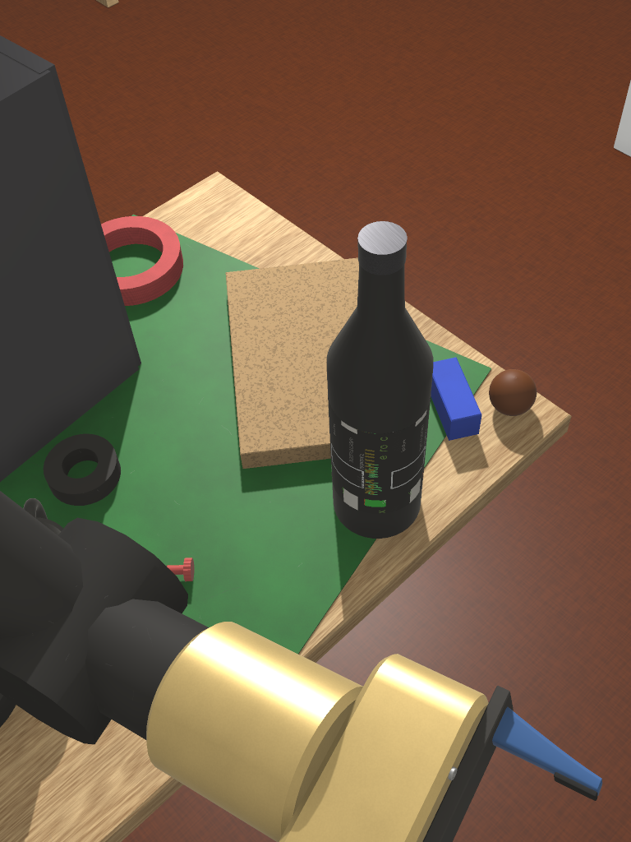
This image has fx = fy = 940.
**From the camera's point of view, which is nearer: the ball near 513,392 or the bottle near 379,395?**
The bottle is in front.

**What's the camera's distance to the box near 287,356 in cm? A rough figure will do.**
Its depth is about 89 cm.

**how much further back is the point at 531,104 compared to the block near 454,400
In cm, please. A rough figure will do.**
It's 176 cm deeper.

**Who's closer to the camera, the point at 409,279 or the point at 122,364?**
I'd say the point at 122,364.

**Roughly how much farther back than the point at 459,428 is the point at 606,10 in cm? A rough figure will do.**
203 cm farther.

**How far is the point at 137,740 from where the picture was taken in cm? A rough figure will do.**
The camera is 70 cm from the point at 137,740.

